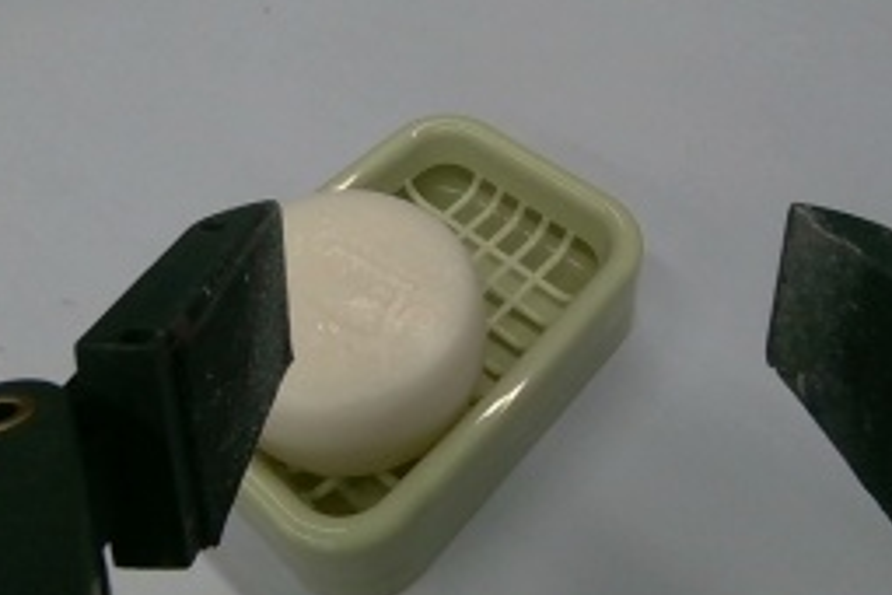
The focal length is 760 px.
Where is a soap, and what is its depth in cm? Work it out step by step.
Location: (383, 323)
Endpoints: (364, 476), (389, 198)
Size in the image = sqrt((389 - 364)^2 + (476 - 198)^2) = 279 px
True size ≈ 6.5 cm
Distance from the camera = focal length * true size / size in the image = 760 * 6.5 / 279 = 17.7 cm
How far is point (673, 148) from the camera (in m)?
0.269
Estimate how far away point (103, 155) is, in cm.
27.5
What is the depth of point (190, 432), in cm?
7.1
